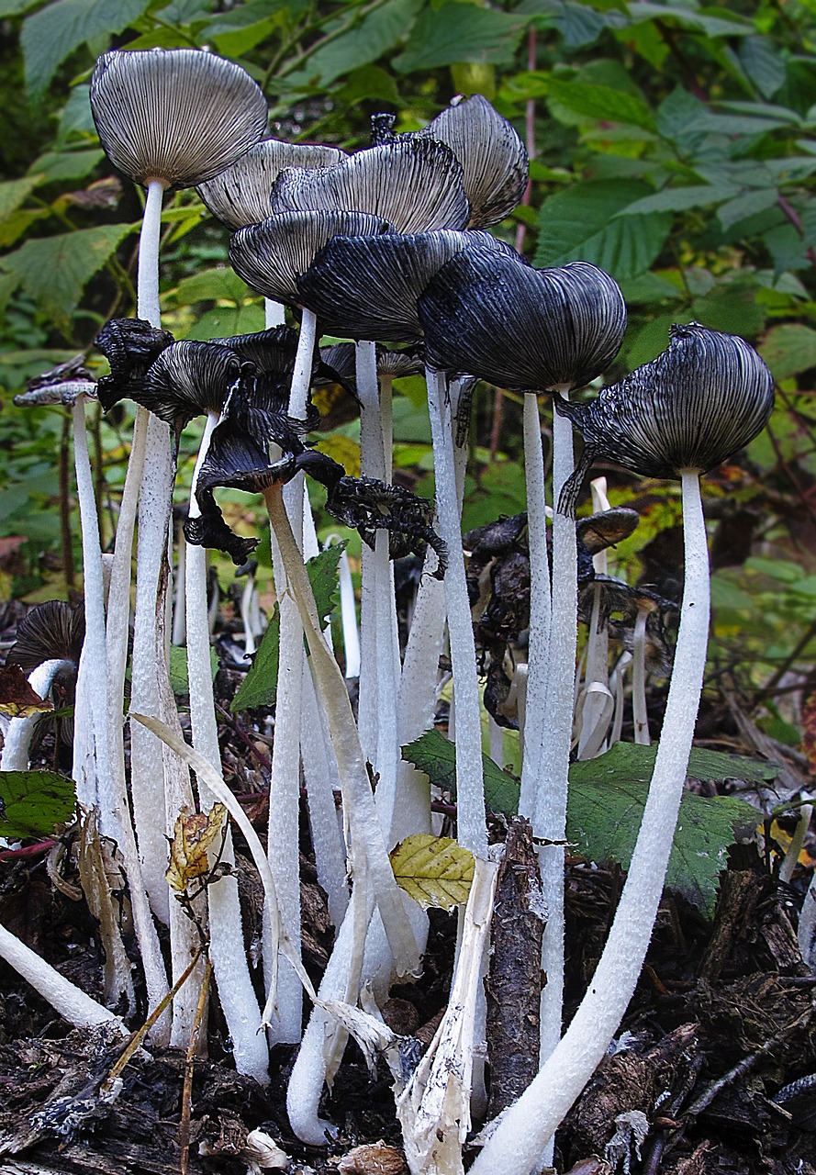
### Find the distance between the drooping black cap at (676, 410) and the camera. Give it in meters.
The depth is 0.208 meters.

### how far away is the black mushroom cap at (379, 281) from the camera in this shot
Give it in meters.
0.216 meters from the camera.

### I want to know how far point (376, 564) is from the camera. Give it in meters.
Around 0.250 meters.

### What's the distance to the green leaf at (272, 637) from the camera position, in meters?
Roughly 0.269 meters from the viewpoint.

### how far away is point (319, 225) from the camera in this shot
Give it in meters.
It's roughly 0.217 meters from the lens.

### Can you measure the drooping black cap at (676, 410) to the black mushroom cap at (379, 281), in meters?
That's roughly 0.052 meters.

